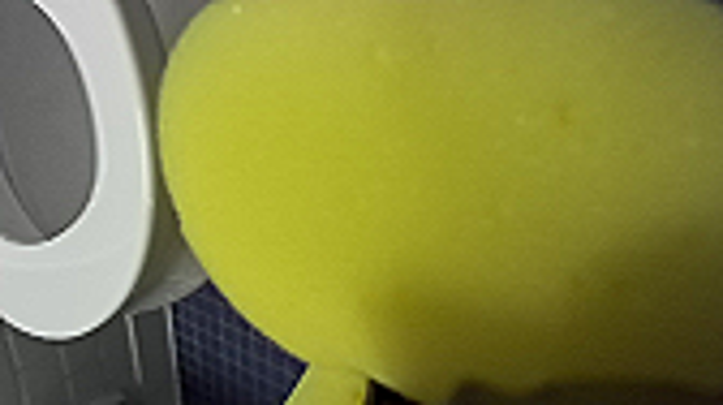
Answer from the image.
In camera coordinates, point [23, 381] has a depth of 78.4 cm.
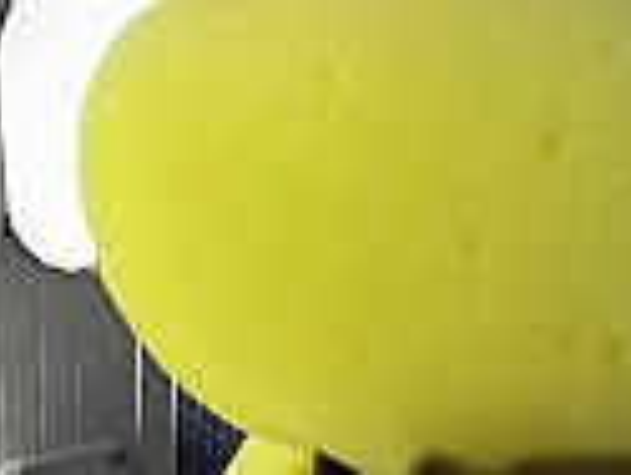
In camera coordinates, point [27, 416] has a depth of 95.2 cm.
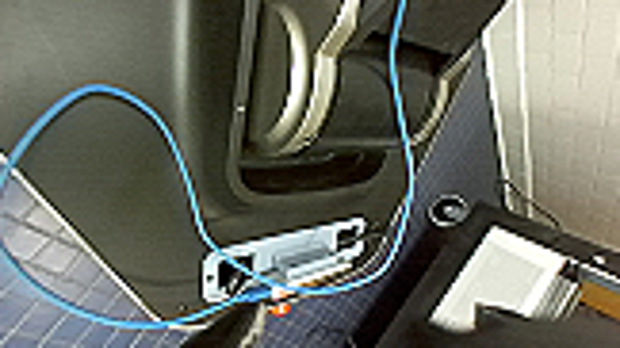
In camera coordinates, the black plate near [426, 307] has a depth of 106.6 cm.
